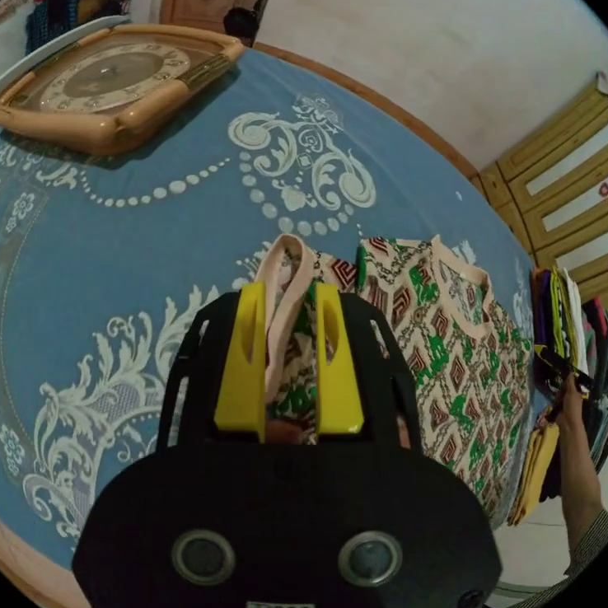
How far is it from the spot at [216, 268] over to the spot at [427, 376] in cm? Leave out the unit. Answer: 31.6
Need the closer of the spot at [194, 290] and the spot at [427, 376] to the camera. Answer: spot at [194, 290]
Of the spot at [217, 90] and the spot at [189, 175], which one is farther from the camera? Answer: spot at [217, 90]
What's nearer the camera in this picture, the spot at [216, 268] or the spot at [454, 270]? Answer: spot at [216, 268]
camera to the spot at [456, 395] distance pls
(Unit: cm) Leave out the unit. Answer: 32.5
